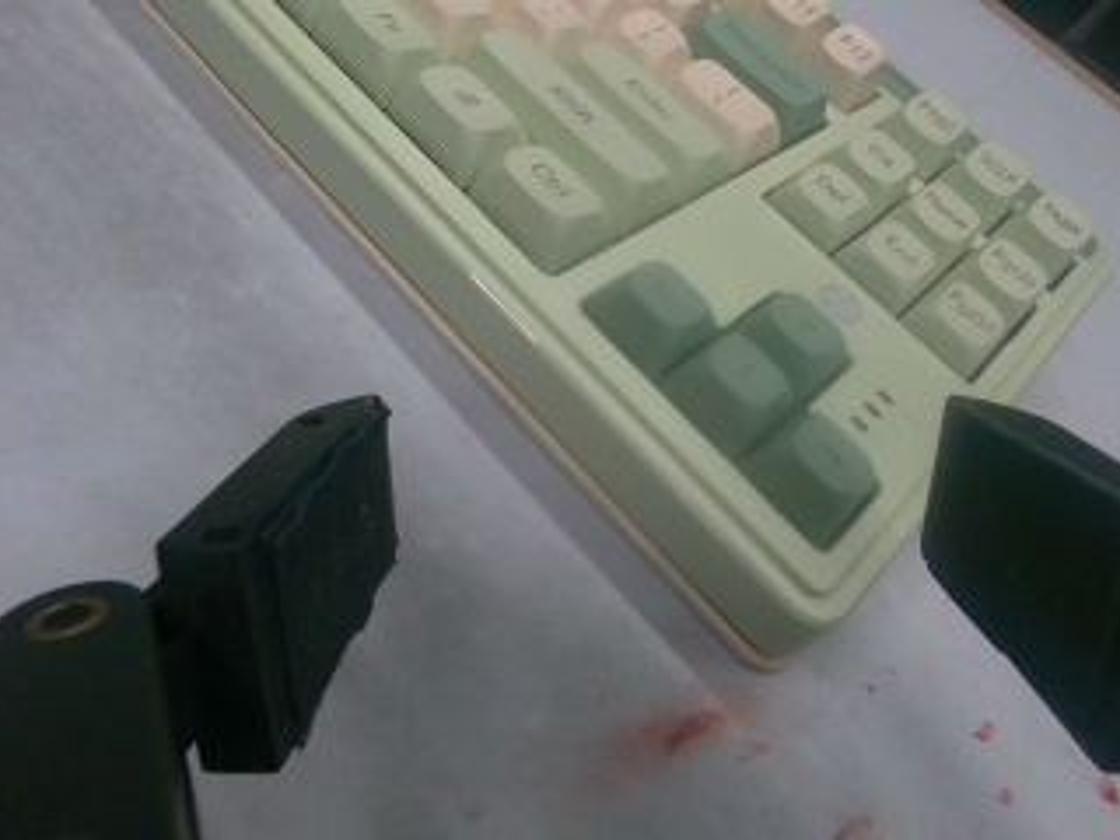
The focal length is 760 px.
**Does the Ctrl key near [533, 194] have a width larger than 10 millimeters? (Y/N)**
Y

